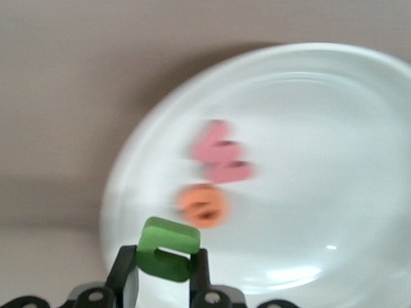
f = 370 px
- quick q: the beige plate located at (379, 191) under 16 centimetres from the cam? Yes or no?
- No
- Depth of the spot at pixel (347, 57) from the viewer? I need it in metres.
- Around 0.174 metres.
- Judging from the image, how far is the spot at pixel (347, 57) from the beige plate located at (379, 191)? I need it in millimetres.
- Around 90 millimetres, point to point.
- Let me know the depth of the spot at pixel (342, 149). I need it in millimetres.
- It's roughly 209 millimetres from the lens.
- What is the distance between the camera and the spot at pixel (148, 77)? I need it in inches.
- 7.3 inches or so.
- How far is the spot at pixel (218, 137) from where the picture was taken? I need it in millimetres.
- 195 millimetres or so.
